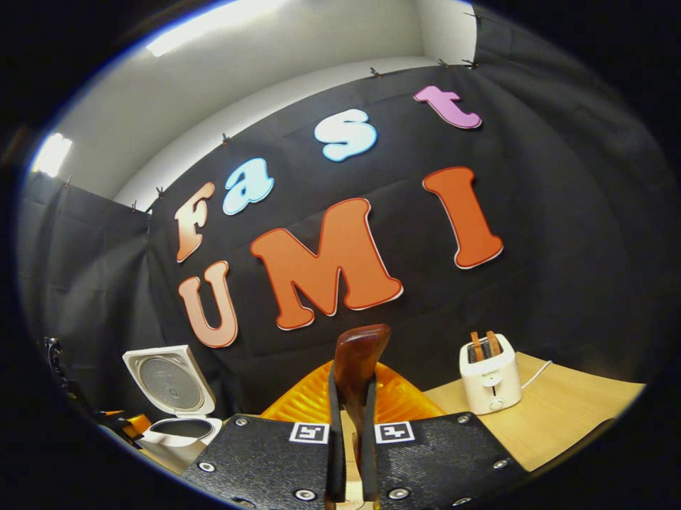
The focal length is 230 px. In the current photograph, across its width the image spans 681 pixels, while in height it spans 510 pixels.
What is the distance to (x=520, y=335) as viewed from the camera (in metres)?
0.457

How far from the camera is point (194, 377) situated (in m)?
0.343

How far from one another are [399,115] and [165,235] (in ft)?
3.509

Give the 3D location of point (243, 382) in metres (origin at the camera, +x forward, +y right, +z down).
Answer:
(0.598, -0.328, 0.479)

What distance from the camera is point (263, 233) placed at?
64.6cm

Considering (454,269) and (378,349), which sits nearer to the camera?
(378,349)

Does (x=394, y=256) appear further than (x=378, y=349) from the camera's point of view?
Yes

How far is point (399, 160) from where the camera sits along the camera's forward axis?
579mm

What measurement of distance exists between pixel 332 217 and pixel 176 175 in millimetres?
1088

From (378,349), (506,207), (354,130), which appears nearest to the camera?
(378,349)

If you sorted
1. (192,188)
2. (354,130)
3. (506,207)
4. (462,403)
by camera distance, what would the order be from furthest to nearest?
(192,188)
(354,130)
(506,207)
(462,403)

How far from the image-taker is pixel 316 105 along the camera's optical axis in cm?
70.0

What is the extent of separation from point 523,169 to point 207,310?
1135 mm

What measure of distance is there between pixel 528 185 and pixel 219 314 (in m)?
1.063

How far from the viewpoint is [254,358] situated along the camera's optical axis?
23.44 inches

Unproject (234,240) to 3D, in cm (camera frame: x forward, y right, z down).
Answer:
(66.2, -33.3, -5.3)

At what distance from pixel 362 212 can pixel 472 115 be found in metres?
0.579

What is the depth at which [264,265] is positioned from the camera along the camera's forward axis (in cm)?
62.3

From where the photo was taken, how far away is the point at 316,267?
22.75 inches

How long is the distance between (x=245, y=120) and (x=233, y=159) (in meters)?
0.447

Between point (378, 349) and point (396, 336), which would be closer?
point (378, 349)

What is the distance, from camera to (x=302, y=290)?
0.578 meters

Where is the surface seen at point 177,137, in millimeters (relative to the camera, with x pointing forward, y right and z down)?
(1102, -1174, -958)
